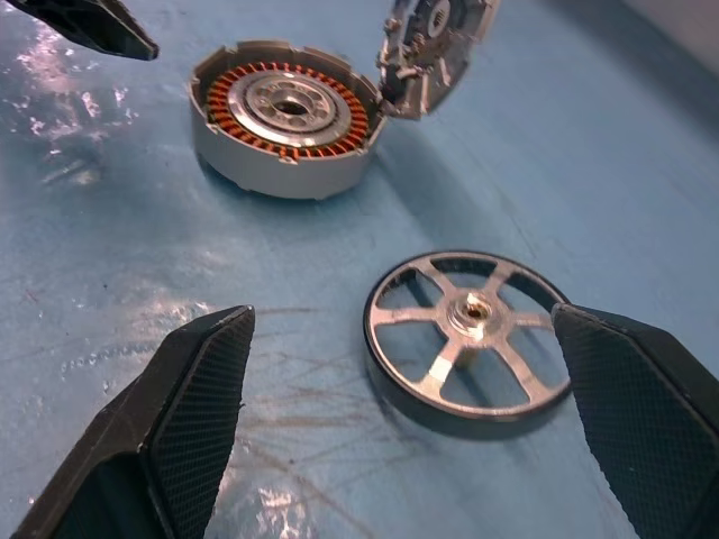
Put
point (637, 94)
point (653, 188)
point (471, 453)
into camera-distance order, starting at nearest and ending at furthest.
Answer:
point (471, 453) < point (653, 188) < point (637, 94)

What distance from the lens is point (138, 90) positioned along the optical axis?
0.774 feet

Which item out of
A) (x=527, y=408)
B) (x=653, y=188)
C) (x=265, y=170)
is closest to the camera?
(x=527, y=408)

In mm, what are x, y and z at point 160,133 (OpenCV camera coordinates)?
(-101, -72, 223)

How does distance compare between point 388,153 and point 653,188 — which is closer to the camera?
point 388,153

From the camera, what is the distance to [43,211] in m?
0.180

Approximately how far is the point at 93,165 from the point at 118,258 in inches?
2.18

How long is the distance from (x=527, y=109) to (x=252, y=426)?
0.977 ft

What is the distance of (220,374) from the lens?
83 millimetres

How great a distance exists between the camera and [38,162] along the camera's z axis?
194 millimetres

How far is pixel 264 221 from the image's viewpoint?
8.17 inches

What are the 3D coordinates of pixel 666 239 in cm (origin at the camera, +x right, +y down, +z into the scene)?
(19.8, -2.1, 27.9)

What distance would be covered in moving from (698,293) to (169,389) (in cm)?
29.7

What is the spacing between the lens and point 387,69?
0.710ft

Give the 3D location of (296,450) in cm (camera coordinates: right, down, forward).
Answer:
(-2.1, 6.3, 15.5)

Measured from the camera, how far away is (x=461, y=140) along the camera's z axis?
11.20 inches

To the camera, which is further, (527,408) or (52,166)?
(52,166)

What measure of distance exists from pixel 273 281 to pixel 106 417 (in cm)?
12.9

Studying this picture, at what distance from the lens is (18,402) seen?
141 millimetres

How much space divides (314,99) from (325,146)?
34 mm

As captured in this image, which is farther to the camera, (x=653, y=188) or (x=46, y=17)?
(x=653, y=188)

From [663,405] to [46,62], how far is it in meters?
0.300

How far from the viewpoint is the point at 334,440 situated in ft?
0.524
